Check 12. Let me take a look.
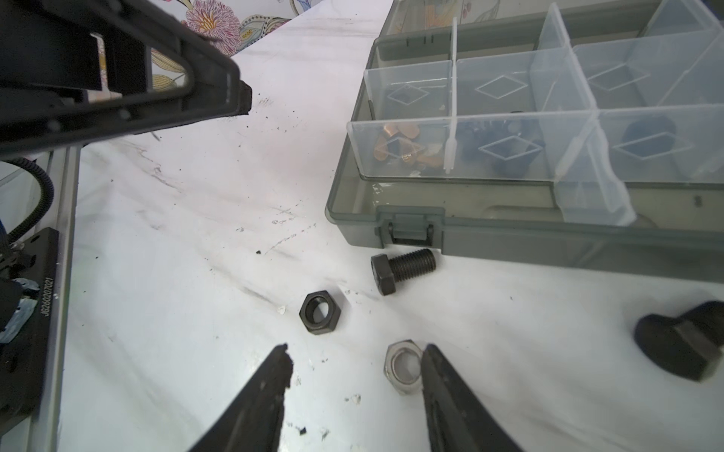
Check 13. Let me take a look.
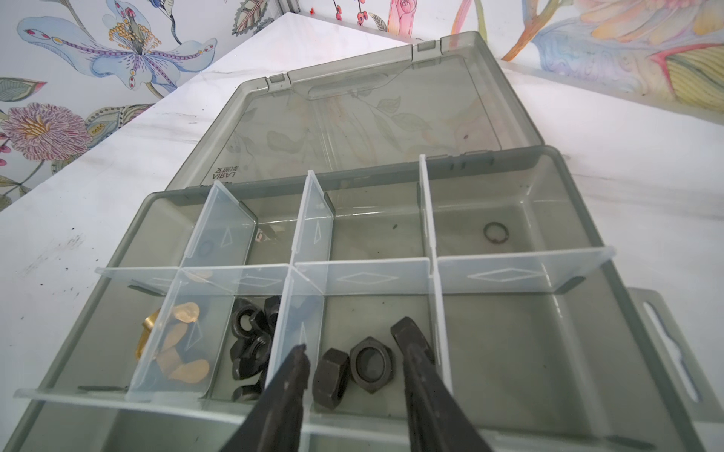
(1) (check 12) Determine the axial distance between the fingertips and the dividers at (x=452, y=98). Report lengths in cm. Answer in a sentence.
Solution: The dividers at (x=452, y=98) lie ahead of the gripper tips, along the gripper axis, by 12.2 centimetres.
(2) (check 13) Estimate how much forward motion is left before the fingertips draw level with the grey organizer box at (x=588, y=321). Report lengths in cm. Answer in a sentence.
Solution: The remaining forward travel before the fingers are even with the grey organizer box at (x=588, y=321) is 2.5 centimetres.
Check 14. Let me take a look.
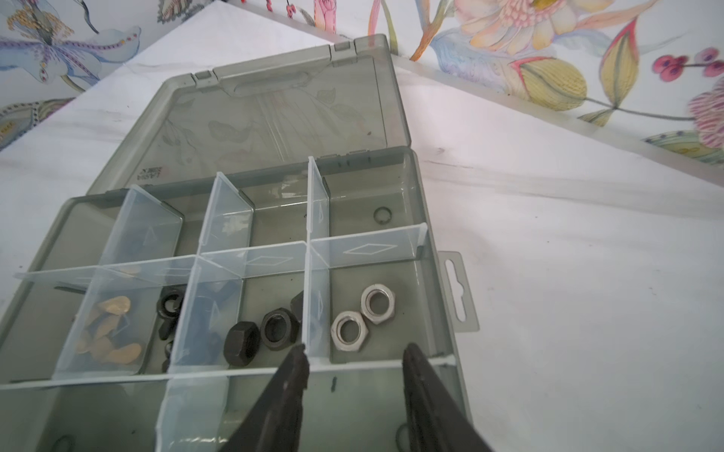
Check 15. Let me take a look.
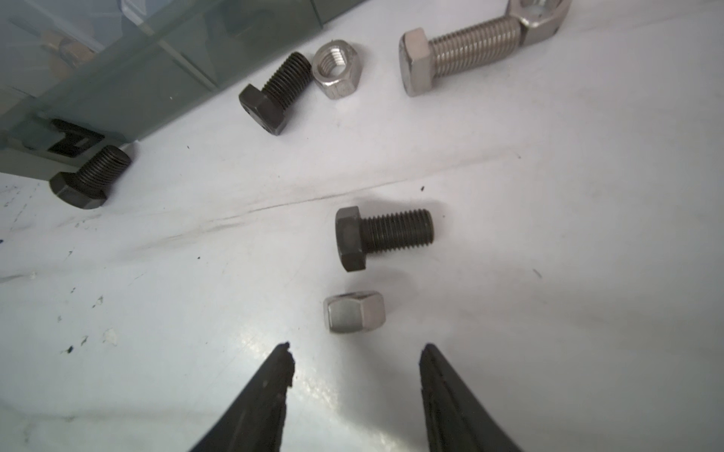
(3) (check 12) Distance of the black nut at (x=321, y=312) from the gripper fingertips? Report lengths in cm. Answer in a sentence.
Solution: From the end effector fingertips to the black nut at (x=321, y=312) it is 8.8 centimetres.
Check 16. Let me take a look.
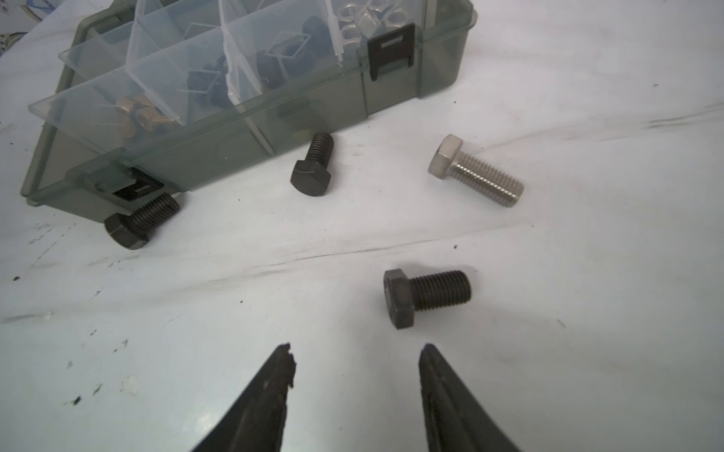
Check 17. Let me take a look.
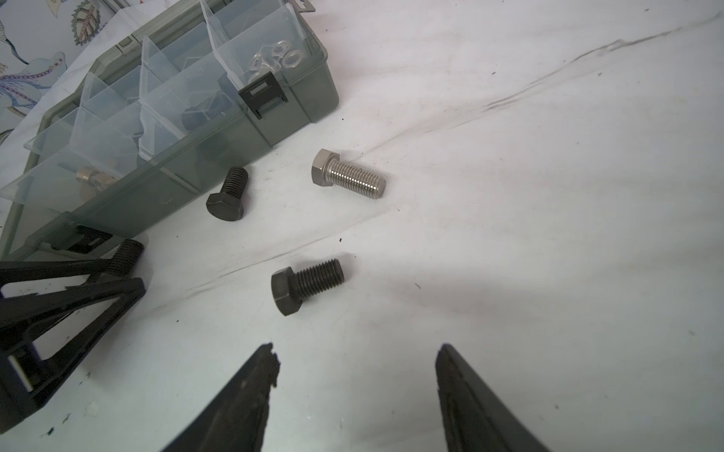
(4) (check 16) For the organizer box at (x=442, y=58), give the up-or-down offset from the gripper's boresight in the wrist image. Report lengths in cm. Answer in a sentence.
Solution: The up/down move of the end effector in its own frame that lines it up with the organizer box at (x=442, y=58) is 9.7 centimetres up.
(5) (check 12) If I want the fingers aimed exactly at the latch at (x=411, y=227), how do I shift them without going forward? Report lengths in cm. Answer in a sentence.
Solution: To aim the arm at the latch at (x=411, y=227), jog it 3.7 centimetres to the right and 1.3 centimetres up.
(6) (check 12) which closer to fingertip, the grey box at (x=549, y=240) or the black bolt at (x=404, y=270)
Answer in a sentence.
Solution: Of the grey box at (x=549, y=240) and the black bolt at (x=404, y=270), the one the claw is nearest to is the black bolt.
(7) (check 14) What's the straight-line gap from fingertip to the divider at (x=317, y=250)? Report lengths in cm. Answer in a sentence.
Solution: The divider at (x=317, y=250) sits 7.5 centimetres from the gripper's fingertips.
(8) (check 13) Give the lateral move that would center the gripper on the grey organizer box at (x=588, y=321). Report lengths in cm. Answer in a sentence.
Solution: To be in line with the grey organizer box at (x=588, y=321), the fingertips should slide 11.6 centimetres to the right.
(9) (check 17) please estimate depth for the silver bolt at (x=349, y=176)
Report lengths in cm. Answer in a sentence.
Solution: In camera coordinates, the silver bolt at (x=349, y=176) has a depth of 17.1 centimetres.
